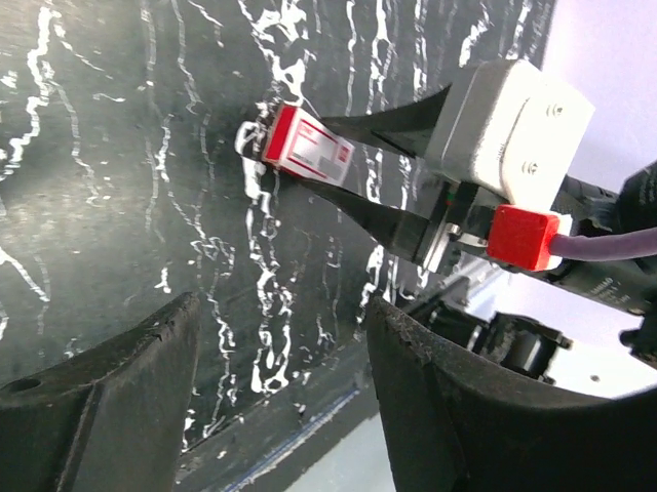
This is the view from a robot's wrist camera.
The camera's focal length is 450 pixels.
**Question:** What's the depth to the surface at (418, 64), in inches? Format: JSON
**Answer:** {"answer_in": 15.3}

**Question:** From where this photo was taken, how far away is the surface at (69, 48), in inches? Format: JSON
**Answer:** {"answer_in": 6.9}

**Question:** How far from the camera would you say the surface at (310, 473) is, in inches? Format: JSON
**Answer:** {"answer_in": 17.4}

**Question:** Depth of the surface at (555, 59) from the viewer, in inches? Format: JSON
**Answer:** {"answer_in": 25.2}

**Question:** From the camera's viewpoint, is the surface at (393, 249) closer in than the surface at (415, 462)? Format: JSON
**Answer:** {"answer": false}

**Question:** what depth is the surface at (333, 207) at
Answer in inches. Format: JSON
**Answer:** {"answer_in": 13.8}

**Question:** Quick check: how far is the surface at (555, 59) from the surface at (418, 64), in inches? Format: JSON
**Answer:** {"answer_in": 14.1}

